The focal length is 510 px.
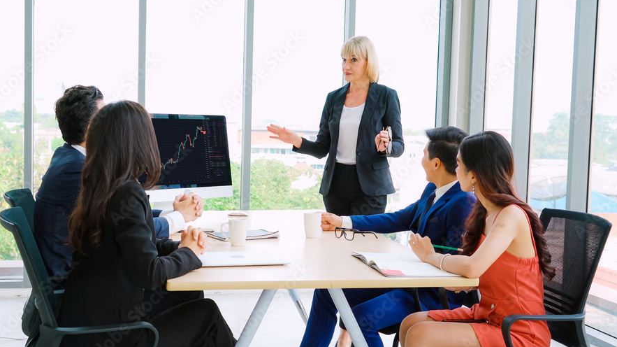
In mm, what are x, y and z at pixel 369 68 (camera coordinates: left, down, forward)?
(-373, -641, 3137)

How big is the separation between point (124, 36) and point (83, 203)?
9.09ft

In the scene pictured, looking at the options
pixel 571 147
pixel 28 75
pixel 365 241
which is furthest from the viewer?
pixel 28 75

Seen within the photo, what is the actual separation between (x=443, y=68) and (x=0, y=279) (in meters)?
3.89

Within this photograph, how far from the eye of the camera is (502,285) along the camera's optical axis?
1684 mm

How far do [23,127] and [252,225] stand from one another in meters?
2.41

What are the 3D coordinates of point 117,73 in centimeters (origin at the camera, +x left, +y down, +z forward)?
(146, -77, 390)

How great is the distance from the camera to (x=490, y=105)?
410 centimetres

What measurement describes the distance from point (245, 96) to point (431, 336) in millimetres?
2855

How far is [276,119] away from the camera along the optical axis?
4.16m

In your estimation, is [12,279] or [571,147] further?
[12,279]

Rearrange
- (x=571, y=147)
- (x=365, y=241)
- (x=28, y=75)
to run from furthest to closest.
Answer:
1. (x=28, y=75)
2. (x=571, y=147)
3. (x=365, y=241)

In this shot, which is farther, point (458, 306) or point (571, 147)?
point (571, 147)

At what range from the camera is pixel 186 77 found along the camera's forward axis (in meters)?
3.98

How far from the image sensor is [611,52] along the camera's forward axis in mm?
2899

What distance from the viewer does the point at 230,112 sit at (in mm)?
4090

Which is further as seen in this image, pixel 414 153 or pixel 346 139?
pixel 414 153

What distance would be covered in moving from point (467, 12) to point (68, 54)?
3.17 meters

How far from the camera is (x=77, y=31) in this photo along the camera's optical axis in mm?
3780

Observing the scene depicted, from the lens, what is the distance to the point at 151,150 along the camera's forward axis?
1577 millimetres

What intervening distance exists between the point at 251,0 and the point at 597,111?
257cm

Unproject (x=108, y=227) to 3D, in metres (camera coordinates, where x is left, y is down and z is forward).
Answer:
(0.56, 0.15, 1.43)

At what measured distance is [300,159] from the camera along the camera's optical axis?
422 cm
